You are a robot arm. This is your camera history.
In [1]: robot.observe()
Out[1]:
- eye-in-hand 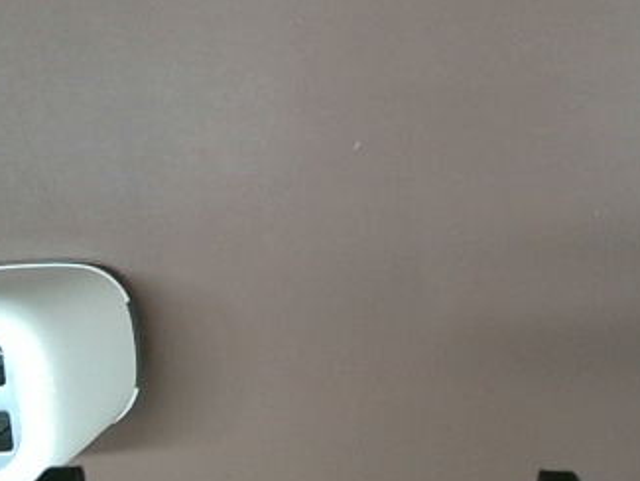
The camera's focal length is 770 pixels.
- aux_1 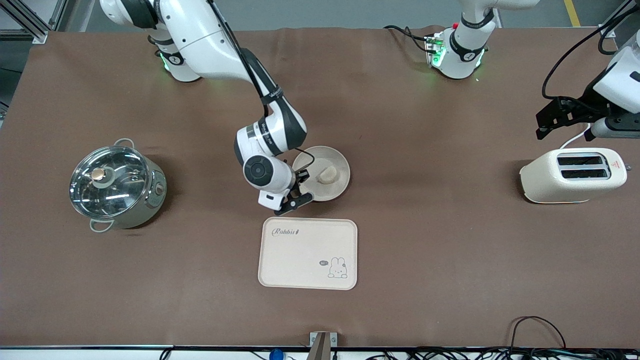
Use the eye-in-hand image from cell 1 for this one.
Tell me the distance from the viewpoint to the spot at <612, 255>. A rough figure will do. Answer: 595 millimeters
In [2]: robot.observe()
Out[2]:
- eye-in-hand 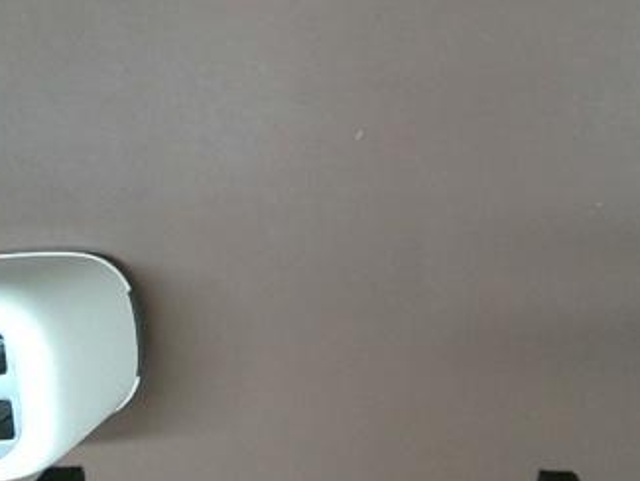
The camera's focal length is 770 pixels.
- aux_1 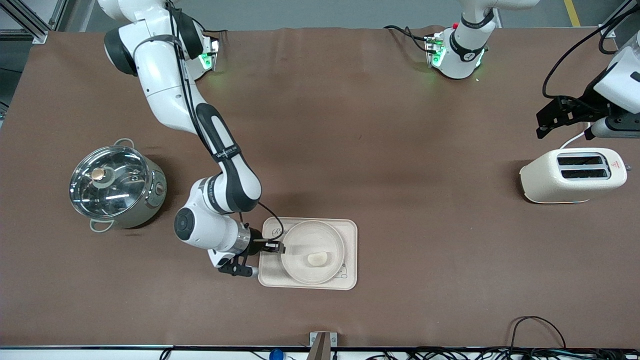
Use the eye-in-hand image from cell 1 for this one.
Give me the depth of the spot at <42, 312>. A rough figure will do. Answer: 491 millimeters
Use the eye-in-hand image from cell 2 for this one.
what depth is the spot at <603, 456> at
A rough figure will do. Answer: 610 millimeters
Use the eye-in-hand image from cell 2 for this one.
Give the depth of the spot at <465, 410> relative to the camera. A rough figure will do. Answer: 616 millimeters
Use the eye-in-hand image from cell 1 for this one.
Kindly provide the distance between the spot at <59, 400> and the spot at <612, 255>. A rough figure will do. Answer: 419 millimeters
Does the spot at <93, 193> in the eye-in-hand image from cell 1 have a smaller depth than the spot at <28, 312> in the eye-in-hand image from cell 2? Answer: no
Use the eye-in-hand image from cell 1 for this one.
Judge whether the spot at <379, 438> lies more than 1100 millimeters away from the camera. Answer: no
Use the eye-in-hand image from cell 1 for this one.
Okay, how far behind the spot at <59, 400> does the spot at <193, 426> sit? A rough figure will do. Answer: 150 millimeters
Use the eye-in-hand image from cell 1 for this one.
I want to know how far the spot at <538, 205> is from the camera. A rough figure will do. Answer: 596 millimeters
